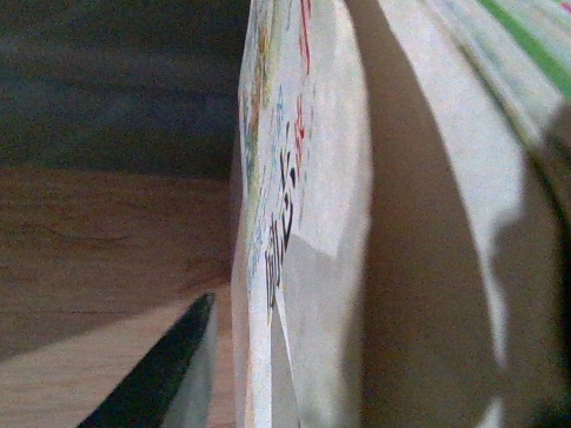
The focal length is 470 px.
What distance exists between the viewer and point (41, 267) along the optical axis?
1.150ft

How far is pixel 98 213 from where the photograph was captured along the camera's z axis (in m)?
0.409

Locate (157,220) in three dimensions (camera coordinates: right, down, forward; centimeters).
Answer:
(-11.5, 0.6, 41.6)

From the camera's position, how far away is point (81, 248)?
1.223 ft

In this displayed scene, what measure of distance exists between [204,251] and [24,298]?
5.47 inches

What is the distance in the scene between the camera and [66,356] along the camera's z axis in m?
0.298

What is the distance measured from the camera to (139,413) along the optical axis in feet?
0.229

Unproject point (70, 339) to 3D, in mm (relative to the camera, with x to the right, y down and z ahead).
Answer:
(-144, 84, 309)

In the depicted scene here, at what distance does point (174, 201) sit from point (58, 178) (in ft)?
0.373

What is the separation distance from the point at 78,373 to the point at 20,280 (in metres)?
0.094

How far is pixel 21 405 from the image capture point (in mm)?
270

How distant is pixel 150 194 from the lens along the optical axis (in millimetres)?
443

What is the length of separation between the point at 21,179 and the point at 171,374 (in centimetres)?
42.1

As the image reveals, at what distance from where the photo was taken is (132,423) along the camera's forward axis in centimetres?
6.7

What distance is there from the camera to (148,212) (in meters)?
0.422

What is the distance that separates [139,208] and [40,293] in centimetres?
11.8

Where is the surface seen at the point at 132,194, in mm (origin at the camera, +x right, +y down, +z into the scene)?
(-145, -18, 438)

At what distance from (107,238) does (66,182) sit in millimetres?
90
